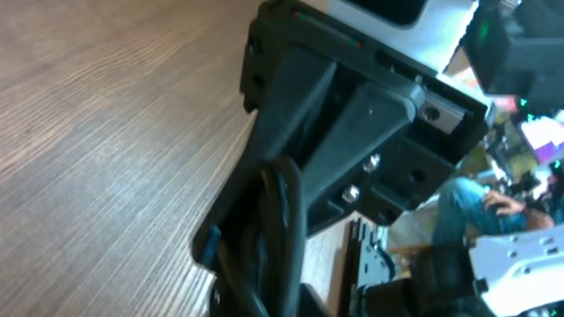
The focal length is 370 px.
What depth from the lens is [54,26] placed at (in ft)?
1.056

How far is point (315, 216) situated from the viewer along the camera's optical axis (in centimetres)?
14.2

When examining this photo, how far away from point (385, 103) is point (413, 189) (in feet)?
0.169

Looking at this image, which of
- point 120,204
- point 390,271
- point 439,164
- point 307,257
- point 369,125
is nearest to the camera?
point 369,125

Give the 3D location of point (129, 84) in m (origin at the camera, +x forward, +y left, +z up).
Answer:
(0.356, 0.148, 0.072)

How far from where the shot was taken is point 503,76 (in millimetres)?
160

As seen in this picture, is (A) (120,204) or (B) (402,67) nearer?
(B) (402,67)

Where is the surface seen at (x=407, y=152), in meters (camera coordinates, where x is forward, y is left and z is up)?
(0.148, -0.050, 0.002)

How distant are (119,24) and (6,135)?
18.0 centimetres

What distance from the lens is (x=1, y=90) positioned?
0.264 m

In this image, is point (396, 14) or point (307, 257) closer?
point (396, 14)

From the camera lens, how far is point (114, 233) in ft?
0.914

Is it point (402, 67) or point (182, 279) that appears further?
point (182, 279)

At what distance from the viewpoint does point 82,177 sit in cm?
28.0

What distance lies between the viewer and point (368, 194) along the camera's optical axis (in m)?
0.159

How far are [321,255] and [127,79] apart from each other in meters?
0.304

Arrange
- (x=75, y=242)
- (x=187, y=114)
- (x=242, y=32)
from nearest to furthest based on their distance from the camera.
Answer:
(x=75, y=242) → (x=187, y=114) → (x=242, y=32)

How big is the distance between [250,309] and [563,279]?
13.84 inches

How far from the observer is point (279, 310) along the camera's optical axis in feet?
0.260

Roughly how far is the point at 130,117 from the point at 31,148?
0.310 feet

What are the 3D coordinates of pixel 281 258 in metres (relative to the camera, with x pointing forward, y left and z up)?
(0.087, 0.000, -0.024)

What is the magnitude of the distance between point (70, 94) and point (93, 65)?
0.044 meters

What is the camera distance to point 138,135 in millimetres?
337
